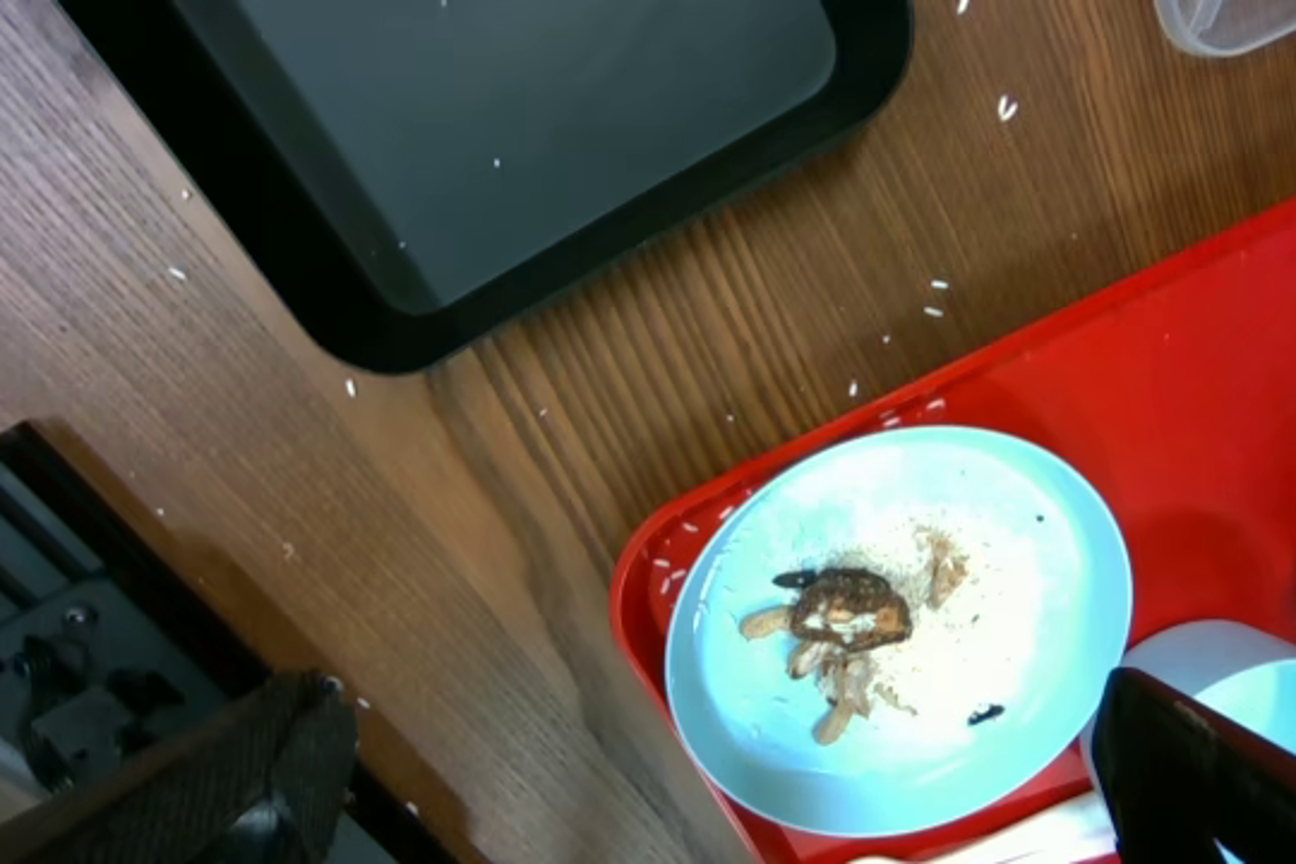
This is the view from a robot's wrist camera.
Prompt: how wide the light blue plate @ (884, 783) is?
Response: roughly 0.184 metres

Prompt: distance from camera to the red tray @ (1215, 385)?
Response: The camera is 0.303 metres from the red tray @ (1215, 385).

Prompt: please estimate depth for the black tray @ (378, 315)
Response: That's 0.246 metres.

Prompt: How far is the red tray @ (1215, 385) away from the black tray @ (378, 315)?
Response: Straight line: 0.308 metres.

